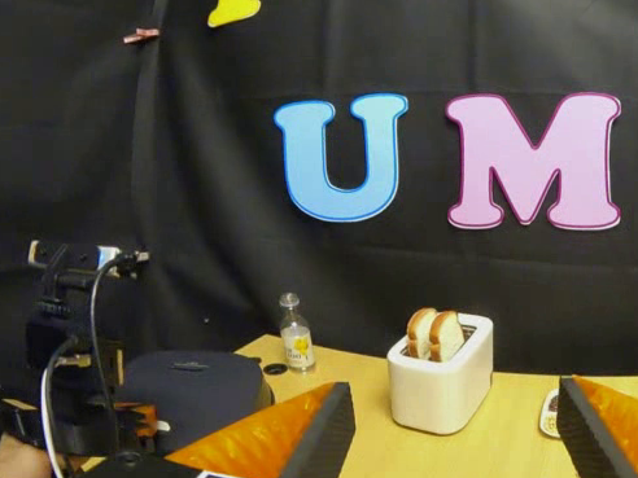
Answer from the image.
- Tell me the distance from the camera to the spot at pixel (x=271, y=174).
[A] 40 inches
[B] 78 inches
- A
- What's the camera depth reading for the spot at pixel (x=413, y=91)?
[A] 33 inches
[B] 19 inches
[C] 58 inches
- A
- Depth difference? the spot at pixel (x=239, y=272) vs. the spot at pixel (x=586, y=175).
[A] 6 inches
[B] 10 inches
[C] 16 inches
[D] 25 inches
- C
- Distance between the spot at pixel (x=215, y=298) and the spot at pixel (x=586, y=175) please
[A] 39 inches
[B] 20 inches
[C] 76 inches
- A
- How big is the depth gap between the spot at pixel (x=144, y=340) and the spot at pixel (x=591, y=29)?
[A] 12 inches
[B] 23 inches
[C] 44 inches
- B
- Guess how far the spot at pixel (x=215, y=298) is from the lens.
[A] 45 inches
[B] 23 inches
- A
